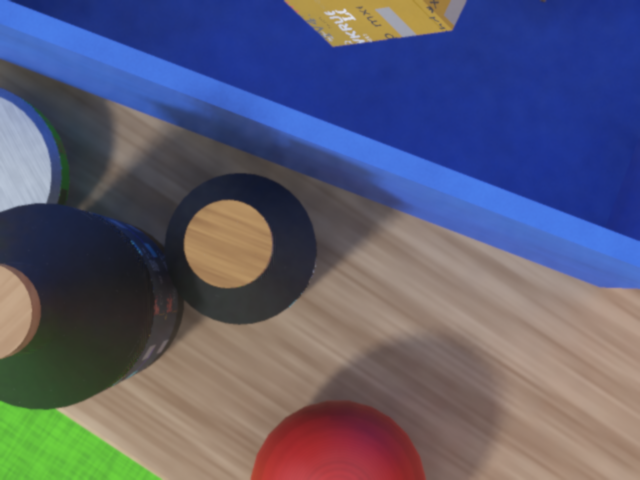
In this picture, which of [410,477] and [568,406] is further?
[568,406]

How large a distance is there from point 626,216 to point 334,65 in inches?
6.16

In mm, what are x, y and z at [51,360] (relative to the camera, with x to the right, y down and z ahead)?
(-92, 41, 608)

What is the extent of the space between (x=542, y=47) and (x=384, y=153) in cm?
24.1

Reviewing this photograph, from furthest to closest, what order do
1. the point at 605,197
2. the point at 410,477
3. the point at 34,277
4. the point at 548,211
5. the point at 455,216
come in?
the point at 605,197
the point at 410,477
the point at 455,216
the point at 548,211
the point at 34,277

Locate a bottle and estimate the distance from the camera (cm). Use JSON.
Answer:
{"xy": [240, 248], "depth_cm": 60.4}

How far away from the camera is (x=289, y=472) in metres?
0.766

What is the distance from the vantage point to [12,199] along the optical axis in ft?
2.626

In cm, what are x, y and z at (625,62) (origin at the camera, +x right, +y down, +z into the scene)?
(14.4, -8.4, 83.4)

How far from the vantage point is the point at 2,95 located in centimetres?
80.3

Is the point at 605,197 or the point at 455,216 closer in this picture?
the point at 455,216

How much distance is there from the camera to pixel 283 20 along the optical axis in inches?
32.85

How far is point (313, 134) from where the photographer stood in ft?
2.021

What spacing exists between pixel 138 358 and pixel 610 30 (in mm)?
294

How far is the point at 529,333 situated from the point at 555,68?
126mm

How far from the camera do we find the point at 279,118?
0.616 m

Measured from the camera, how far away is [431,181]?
616 millimetres

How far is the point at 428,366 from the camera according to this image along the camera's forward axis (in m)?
0.834
